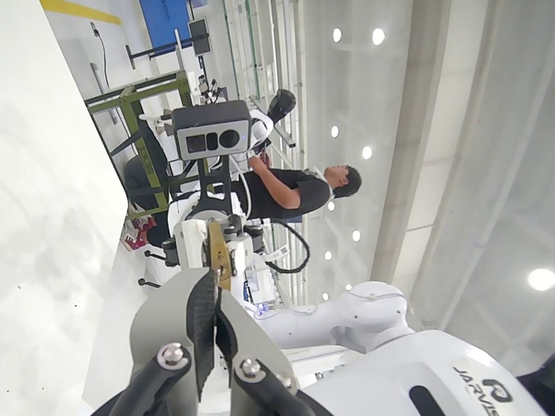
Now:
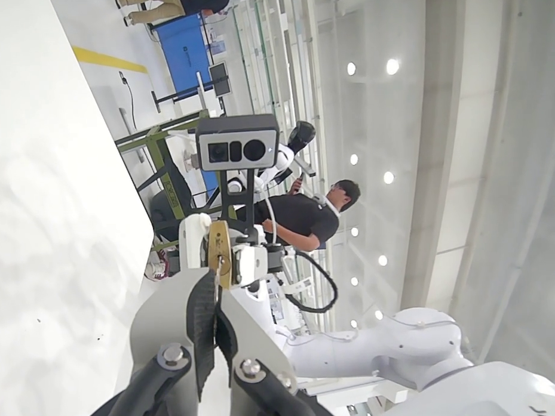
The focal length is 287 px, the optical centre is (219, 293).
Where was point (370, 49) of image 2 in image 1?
[357, 15]
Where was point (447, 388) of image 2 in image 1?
[388, 352]
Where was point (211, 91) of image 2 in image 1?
[190, 49]
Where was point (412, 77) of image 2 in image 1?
[397, 49]
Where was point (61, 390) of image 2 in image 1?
[42, 352]
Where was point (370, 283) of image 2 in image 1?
[343, 258]
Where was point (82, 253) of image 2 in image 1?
[57, 225]
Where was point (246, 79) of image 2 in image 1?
[228, 37]
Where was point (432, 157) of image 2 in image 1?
[410, 133]
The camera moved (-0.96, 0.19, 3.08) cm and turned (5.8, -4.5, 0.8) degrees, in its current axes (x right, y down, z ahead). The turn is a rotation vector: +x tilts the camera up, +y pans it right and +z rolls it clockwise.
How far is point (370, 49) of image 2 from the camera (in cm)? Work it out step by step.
In image 1: (357, 15)
Lens distortion: too large to triangulate
Depth by eye ≈ 372.9 cm
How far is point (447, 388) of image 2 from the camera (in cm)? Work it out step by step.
In image 1: (388, 352)
Lens distortion: too large to triangulate
Depth by eye ≈ 34.7 cm
